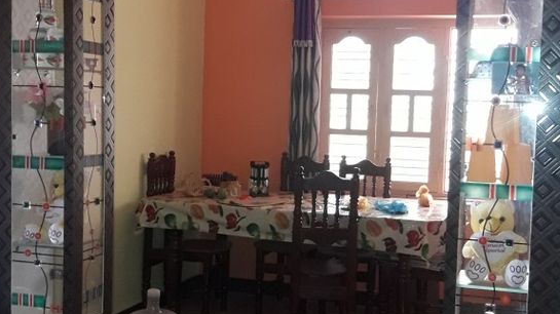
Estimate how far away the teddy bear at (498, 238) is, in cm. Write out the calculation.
Endpoints: (496, 199), (496, 284)
Physical size ≈ 24.3 cm
Size in the image = 284 − 199 = 85 px
Focal length ≈ 750 px
Distance = focal length × physical size ÷ size in the image = 750 × 24.3 ÷ 85 = 214.4 cm
